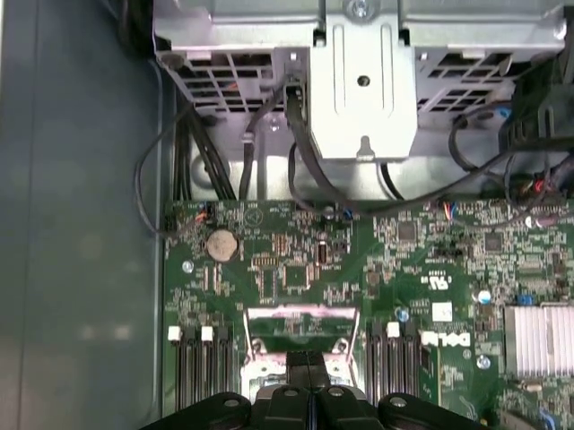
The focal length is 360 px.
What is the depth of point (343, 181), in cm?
25.5
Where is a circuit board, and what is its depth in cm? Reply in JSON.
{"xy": [404, 296], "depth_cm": 23.6}
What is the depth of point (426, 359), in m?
0.215
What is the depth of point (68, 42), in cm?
14.5
